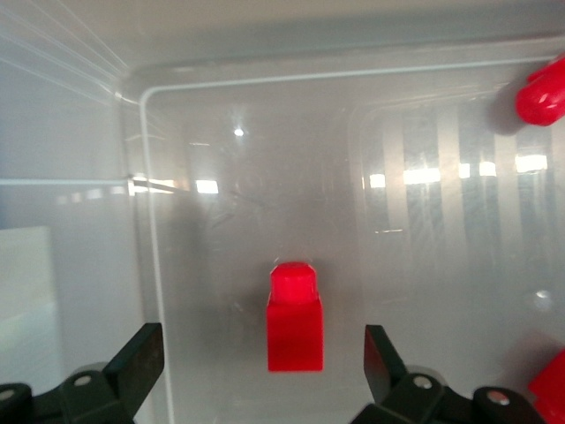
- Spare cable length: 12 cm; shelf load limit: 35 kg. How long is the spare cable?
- The spare cable is 12 cm long.
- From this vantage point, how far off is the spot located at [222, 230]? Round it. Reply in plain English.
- Close to 22 cm.
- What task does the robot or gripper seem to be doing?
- Picking objects from a bin
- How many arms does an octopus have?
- Eight arms
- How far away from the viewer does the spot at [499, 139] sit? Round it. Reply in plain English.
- That's 21 cm.
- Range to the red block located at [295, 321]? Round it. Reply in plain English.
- I'd estimate 18 cm.
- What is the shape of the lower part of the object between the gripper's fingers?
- Roughly rectangular
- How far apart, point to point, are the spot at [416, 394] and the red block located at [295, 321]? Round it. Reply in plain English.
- 9 cm or so.
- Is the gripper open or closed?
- The gripper is open.
